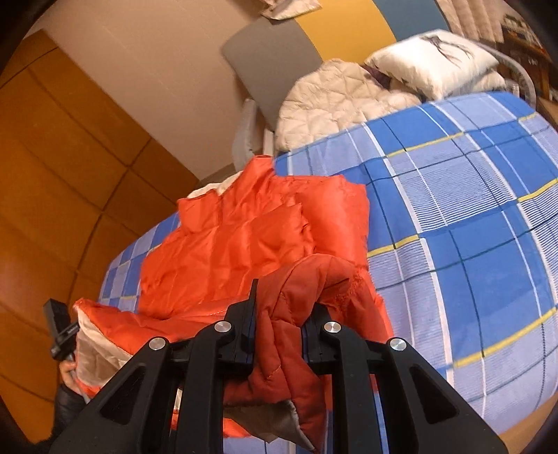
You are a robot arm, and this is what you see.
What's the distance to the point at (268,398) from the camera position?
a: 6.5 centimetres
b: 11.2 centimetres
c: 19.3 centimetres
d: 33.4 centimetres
a: 6.5 centimetres
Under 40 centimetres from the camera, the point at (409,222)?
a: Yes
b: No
a: Yes
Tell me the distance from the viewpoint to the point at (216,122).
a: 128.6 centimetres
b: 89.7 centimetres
a: 128.6 centimetres
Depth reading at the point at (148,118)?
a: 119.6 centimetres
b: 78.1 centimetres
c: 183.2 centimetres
a: 119.6 centimetres
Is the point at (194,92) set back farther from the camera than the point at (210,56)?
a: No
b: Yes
b: Yes
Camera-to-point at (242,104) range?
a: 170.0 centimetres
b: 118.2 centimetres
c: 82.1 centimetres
b: 118.2 centimetres
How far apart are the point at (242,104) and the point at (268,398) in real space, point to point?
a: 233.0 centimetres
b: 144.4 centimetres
b: 144.4 centimetres
